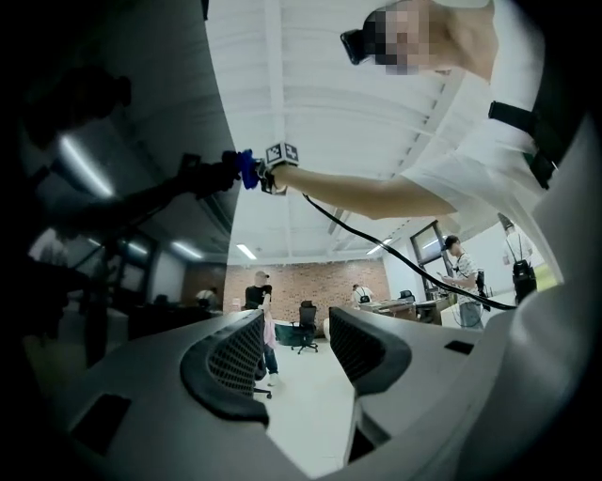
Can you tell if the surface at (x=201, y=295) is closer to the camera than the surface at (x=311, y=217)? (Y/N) Y
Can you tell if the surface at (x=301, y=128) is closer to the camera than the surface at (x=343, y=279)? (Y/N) Y
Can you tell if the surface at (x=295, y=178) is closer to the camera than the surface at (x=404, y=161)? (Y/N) Y
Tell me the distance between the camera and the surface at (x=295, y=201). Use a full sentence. The depth of the surface at (x=295, y=201) is 2.51 meters.
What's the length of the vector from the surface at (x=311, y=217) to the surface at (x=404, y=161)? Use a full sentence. As the crow flies, the surface at (x=311, y=217) to the surface at (x=404, y=161) is 1.98 meters.
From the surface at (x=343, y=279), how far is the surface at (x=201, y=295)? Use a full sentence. The direct distance between the surface at (x=343, y=279) and the surface at (x=201, y=295) works out to 4.79 meters.
